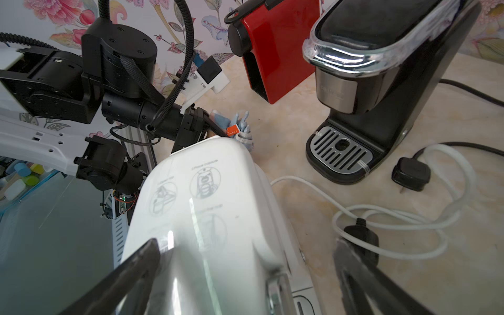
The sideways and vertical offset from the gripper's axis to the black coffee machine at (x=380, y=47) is 10.9 centimeters right and 9.4 centimeters up.
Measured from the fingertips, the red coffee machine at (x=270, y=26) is 39.3 centimeters away.
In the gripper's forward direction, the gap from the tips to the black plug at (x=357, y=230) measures 11.5 centimeters.
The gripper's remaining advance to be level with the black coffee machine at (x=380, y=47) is 10.2 centimeters.
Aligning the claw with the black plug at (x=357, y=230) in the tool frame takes 15.7 centimeters right and 11.7 centimeters down.
